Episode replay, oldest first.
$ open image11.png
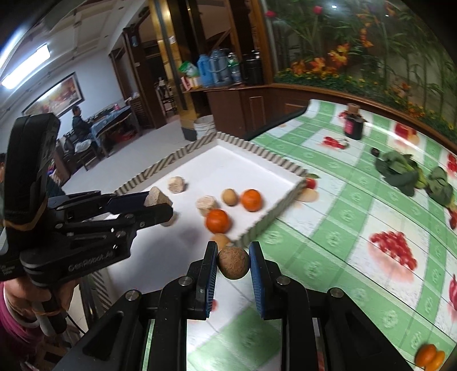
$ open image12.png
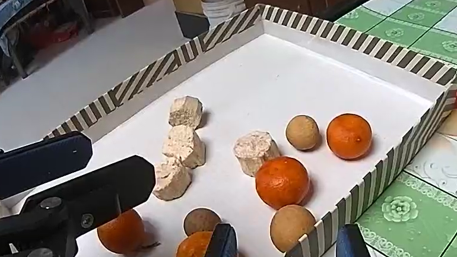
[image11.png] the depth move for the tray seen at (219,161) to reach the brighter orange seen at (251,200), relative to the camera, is closer
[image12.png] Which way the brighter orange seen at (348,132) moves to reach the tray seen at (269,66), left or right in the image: left.
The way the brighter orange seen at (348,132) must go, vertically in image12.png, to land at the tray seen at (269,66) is up.
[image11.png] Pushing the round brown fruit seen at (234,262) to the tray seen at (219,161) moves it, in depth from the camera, farther
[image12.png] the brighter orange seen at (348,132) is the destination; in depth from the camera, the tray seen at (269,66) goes closer
